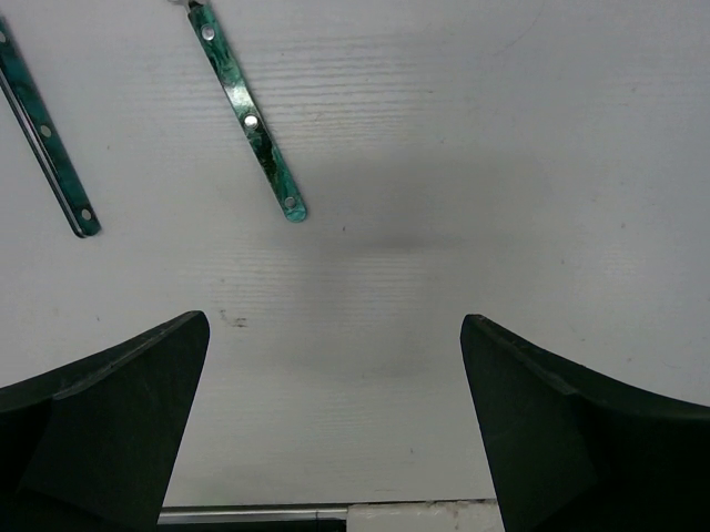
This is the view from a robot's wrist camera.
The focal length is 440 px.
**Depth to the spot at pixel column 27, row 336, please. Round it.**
approx. 26 cm

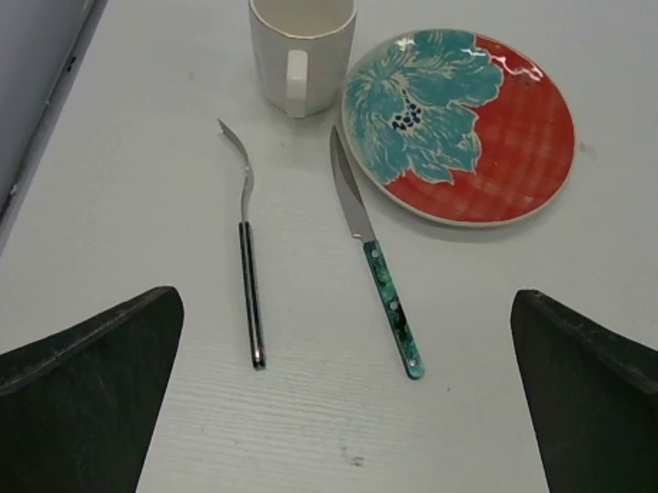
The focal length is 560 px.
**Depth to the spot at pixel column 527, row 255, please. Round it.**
approx. 46 cm

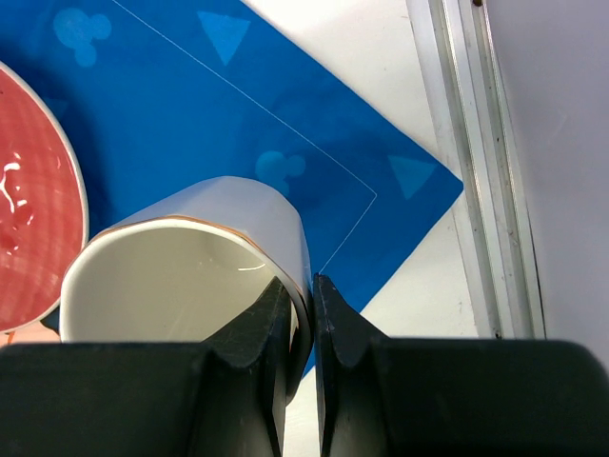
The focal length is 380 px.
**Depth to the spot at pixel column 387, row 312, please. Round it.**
approx. 30 cm

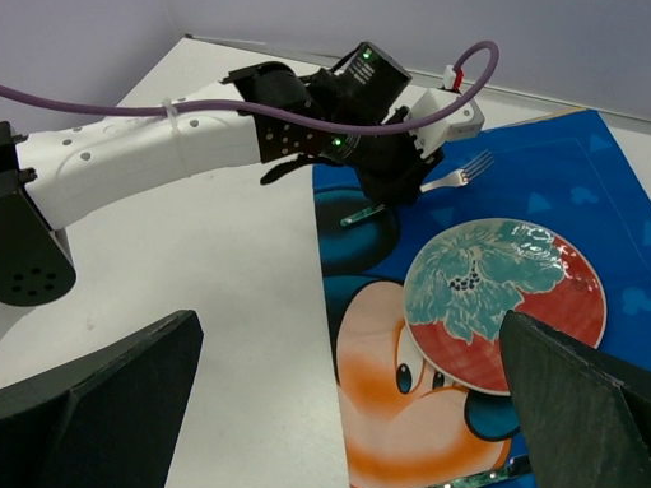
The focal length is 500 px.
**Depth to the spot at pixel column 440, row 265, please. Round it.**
approx. 59 cm

